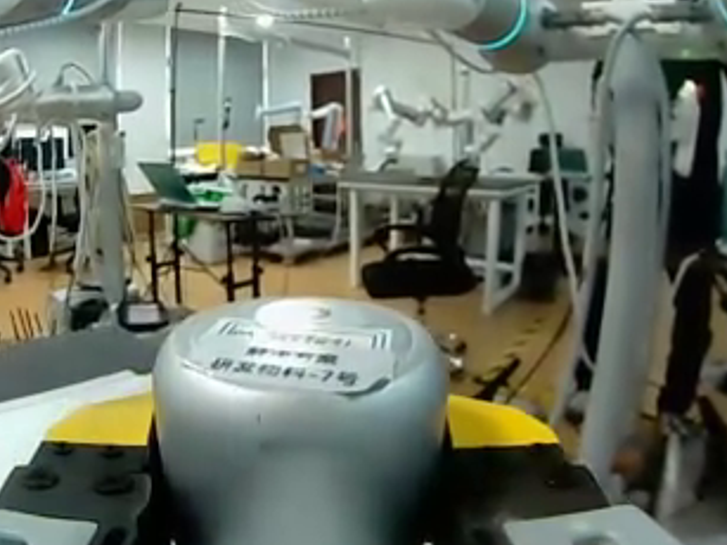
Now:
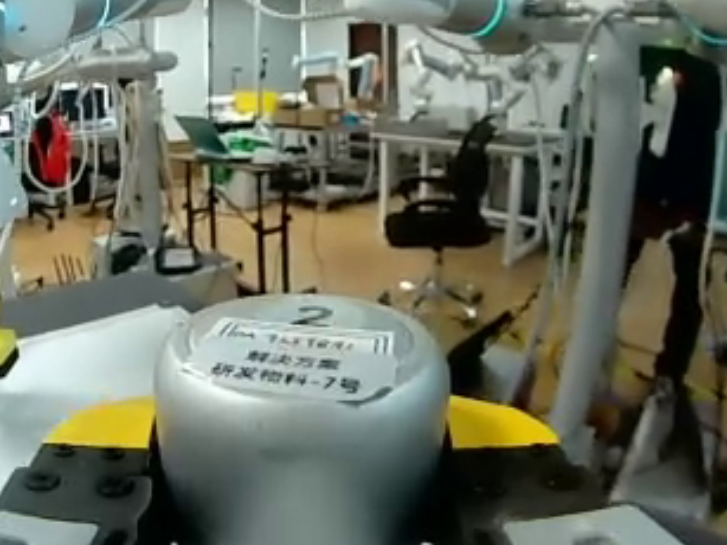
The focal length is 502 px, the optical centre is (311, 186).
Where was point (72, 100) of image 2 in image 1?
[30, 147]
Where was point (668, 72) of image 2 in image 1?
[691, 85]
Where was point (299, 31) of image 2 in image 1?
[261, 83]
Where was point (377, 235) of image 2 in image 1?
[352, 287]
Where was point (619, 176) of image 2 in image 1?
[645, 197]
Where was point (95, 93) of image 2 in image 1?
[55, 142]
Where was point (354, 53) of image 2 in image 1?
[317, 103]
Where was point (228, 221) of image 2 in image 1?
[193, 276]
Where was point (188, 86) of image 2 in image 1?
[149, 139]
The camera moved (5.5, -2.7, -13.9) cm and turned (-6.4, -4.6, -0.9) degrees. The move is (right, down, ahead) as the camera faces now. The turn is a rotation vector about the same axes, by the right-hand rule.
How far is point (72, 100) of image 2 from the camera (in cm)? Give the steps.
In image 1: (30, 147)
Lens distortion: too large to triangulate
Estimated depth ~ 440.5 cm
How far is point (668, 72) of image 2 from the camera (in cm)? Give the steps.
In image 1: (691, 85)
Lens distortion: too large to triangulate
Estimated depth ~ 73.1 cm
